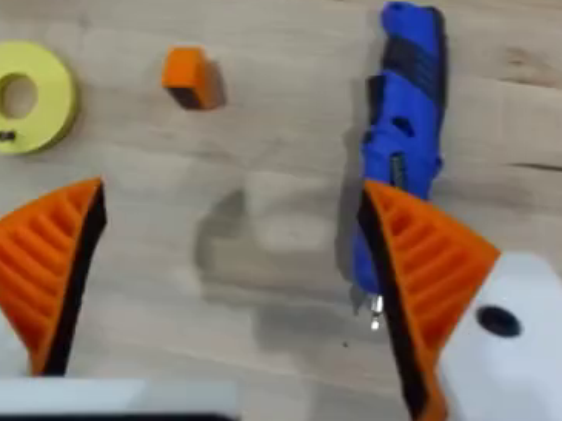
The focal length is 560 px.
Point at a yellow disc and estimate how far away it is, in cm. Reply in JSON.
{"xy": [14, 136], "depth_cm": 42.3}
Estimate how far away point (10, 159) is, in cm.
43.9
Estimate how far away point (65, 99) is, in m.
0.423
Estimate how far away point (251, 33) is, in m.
0.432
